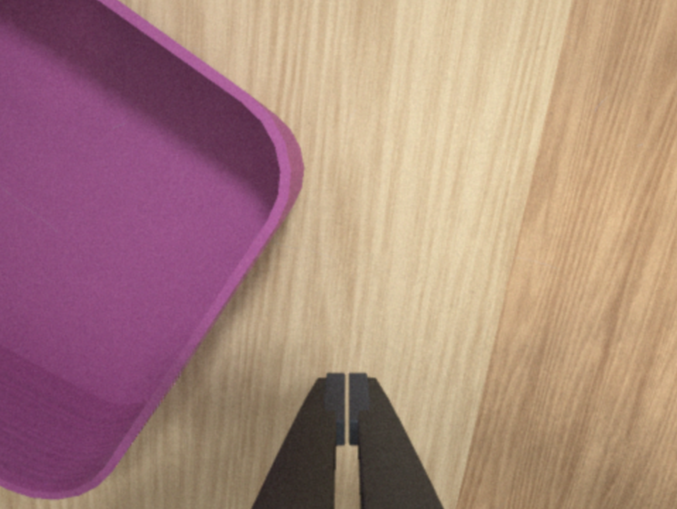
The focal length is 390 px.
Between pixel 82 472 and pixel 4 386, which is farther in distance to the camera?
pixel 4 386

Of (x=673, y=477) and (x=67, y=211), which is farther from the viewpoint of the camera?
(x=673, y=477)

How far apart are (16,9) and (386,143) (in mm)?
161

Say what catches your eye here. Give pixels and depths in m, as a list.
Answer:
- bin [106, 225]: 0.183 m

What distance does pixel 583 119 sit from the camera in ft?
0.584

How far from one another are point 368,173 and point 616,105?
0.384ft

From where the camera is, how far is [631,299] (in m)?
0.199

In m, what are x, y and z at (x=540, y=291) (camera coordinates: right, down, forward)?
(0.103, 0.019, 0.198)

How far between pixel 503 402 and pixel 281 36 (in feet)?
0.696

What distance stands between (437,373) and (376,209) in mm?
93

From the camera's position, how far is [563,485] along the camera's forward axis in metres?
0.226

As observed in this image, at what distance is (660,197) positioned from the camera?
0.187 meters

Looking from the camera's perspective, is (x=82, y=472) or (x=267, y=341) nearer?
(x=82, y=472)

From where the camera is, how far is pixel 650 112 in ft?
0.583

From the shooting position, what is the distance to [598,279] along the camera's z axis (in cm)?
19.6

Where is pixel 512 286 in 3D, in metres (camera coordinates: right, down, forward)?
(0.088, 0.016, 0.197)

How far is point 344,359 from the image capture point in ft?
0.668

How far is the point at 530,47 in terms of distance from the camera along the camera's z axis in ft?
0.556
